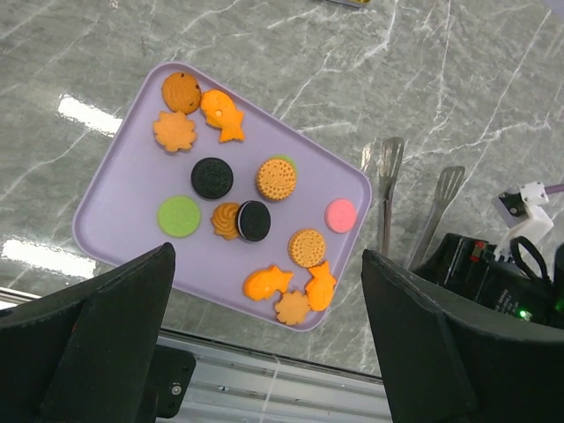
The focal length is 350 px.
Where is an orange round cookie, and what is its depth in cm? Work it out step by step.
Position in the image: (306, 247)
Edge pixels: (307, 229), (307, 267)
Span in the image = 267 − 229 = 38 px
Actual span ≈ 4.7 cm
Distance = focal length × actual span / span in the image = 350 × 4.7 / 38 = 43.3 cm
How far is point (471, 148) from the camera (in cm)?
55.6
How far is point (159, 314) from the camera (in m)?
0.13
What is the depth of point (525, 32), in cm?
60.1
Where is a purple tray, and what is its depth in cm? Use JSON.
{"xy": [116, 228], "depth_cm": 35.0}
